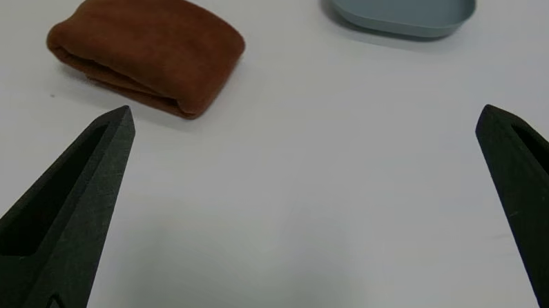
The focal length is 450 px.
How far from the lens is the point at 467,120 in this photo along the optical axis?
34.4cm

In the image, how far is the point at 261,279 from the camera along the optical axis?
269 millimetres

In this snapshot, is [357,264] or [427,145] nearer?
[357,264]

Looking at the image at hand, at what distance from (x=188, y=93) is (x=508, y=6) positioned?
32.2 centimetres

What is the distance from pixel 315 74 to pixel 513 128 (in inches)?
10.58

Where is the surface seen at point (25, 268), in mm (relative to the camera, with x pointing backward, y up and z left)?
(-70, -18, 39)

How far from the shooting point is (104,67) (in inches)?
12.89

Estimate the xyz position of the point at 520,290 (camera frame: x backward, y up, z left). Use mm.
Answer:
(-270, -81, -146)

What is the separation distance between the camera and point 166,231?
284 millimetres

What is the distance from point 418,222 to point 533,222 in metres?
0.207

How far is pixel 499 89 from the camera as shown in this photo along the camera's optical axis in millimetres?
364

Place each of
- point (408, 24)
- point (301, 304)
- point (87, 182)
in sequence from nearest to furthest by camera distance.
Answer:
point (87, 182) → point (301, 304) → point (408, 24)

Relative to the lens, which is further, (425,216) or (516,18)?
(516,18)

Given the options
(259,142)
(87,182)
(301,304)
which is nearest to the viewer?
(87,182)

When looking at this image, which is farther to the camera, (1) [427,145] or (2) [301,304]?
(1) [427,145]

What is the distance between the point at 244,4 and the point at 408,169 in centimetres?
22.0

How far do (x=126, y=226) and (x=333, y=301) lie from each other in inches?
5.35

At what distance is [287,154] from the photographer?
321 mm

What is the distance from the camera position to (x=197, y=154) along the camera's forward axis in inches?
12.53

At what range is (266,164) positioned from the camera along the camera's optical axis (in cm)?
31.6

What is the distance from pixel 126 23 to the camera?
32.0 cm

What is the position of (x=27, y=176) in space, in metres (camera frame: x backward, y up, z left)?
(-0.303, -0.016, 0.169)

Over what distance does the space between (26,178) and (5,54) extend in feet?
0.443
